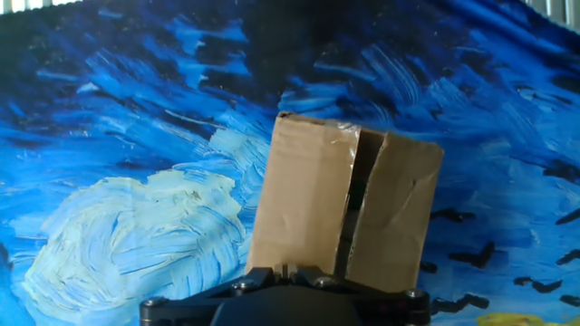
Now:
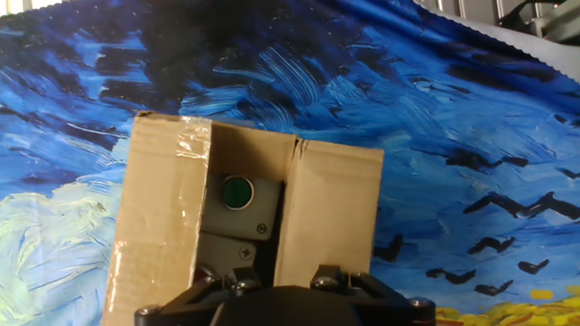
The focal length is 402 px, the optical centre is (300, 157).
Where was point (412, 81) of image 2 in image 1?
[516, 89]
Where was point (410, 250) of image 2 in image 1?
[500, 257]
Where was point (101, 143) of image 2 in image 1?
[198, 132]
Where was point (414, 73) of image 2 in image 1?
[518, 80]
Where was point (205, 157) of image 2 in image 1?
[350, 162]
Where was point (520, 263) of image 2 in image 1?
out of view
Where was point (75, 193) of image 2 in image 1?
[171, 180]
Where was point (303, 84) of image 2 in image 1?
[404, 84]
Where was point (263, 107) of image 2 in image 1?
[362, 105]
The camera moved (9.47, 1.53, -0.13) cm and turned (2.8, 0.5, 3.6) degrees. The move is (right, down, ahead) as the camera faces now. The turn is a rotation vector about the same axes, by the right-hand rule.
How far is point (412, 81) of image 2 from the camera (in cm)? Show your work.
In image 1: (516, 89)
Lens distortion: small
Corrected for the turn = (516, 89) rotated by (-2.8, -0.5, -3.6) degrees = (506, 96)
Parallax in x = 506 - 412 = 94 px
Pixels from centre = 506 - 300 = 206 px
Depth = (focal length * move right - pixels from centre * move ahead) / parallax = (402 * 9.47 - 206 * (-0.13)) / 94 = (3806.94 - (-26.78)) / 94 = 3833.72 / 94 = 40.8 cm
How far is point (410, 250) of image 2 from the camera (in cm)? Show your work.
In image 1: (500, 257)
Lens distortion: small
Corrected for the turn = (500, 257) rotated by (-2.8, -0.5, -3.6) degrees = (505, 265)
Parallax in x = 505 - 410 = 95 px
Pixels from centre = 505 - 300 = 205 px
Depth = (focal length * move right - pixels from centre * move ahead) / parallax = (402 * 9.47 - 205 * (-0.13)) / 95 = (3806.94 - (-26.65)) / 95 = 3833.59 / 95 = 40.4 cm
